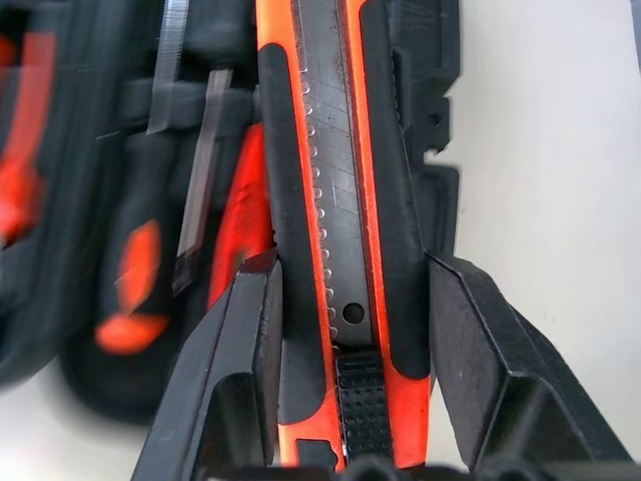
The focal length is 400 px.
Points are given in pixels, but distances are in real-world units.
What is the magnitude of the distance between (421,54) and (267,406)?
147 mm

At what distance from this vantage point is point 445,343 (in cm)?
8.5

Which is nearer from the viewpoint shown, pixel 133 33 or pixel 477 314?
pixel 477 314

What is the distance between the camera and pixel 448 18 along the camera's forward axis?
16.2 centimetres

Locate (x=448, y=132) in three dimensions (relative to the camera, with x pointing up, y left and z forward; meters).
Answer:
(0.042, -0.049, 0.151)

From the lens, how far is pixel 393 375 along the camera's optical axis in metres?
0.095

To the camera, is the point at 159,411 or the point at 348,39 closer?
the point at 159,411

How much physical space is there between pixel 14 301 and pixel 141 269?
4.8 centimetres

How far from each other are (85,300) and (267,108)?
10.0cm

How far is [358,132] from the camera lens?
10.0 centimetres

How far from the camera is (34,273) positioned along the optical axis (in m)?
0.141

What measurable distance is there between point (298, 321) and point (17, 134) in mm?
139

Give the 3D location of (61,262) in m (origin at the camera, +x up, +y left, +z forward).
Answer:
(-0.007, 0.093, 0.141)

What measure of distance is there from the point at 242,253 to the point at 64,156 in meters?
0.077

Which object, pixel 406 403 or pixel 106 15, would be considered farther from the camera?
pixel 106 15

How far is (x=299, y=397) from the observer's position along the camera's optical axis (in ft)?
0.312

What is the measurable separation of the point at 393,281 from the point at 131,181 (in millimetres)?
108

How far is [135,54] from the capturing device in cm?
15.9

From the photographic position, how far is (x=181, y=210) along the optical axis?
15.0 cm

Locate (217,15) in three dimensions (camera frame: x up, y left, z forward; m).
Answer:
(0.093, 0.043, 0.162)

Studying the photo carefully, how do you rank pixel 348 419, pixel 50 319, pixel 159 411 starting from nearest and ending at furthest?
pixel 159 411
pixel 348 419
pixel 50 319

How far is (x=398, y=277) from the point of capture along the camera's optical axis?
96 millimetres

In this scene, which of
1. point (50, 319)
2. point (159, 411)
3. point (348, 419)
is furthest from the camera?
point (50, 319)
